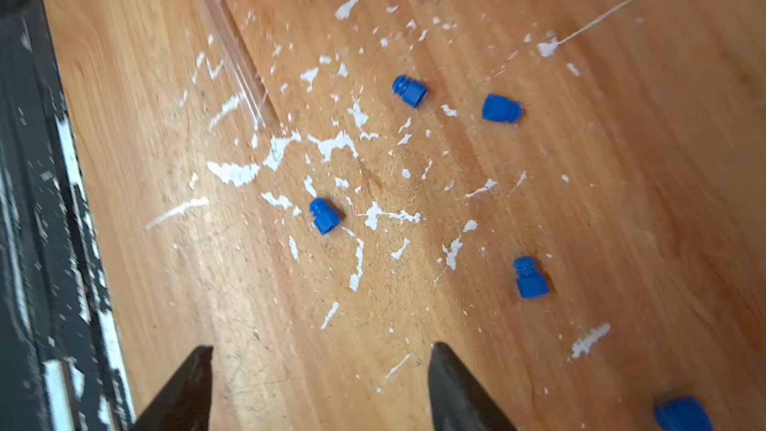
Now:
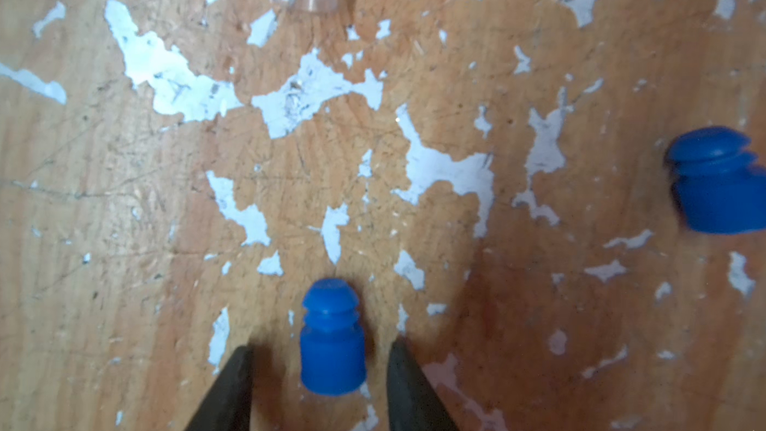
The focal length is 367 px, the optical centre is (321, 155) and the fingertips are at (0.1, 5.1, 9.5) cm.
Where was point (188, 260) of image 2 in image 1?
[269, 227]
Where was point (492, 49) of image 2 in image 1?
[324, 101]
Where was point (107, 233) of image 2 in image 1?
[240, 235]
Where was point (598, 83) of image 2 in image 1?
[362, 88]
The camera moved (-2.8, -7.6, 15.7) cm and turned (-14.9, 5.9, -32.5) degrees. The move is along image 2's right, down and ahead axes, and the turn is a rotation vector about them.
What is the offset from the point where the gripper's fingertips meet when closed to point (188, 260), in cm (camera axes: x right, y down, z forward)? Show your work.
In image 1: (269, 227)
Lens distortion: small
With the camera's turn undone = (269, 227) rotated by (14.9, -5.9, 32.5) degrees = (227, 86)
Parallax in y = 86 - 260 = -174 px
Pixels from centre = 86 - 155 = -69 px
Depth = (focal length · move down - pixels from centre · move ahead) / parallax = (367 · (-7.6) - (-69) · 15.7) / (-174) = (-2789.2 - (-1083.3)) / (-174) = -1705.9 / (-174) = 9.8 cm
Right of the camera ≈ -3.6 cm
Down from the camera ≈ 2.6 cm
From the fingertips = (right, down, depth) - fingertips = (-3.6, 2.6, 9.8) - (0.1, 5.1, 9.5) = (-3.7, -2.5, 0.3) cm
Is that point where the fingertips would close? no
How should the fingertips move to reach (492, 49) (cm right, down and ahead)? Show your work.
In image 1: (324, 101)
Lens distortion: small
With the camera's turn undone = (324, 101) rotated by (14.9, -5.9, 32.5) degrees = (345, 3)
Parallax in x = 345 - 492 = -147 px
Pixels from centre = 345 - 321 = 24 px
Depth = (focal length · move right - pixels from centre · move ahead) / parallax = (367 · (-2.8) - 24 · 15.7) / (-147) = (-1027.6 - 376.8) / (-147) = -1404.4 / (-147) = 9.6 cm
Right of the camera ≈ 4.5 cm
Down from the camera ≈ -2.6 cm
From the fingertips = (right, down, depth) - fingertips = (4.5, -2.6, 9.6) - (0.1, 5.1, 9.5) = (4.4, -7.7, 0.1) cm
Is that point where the fingertips would close? no
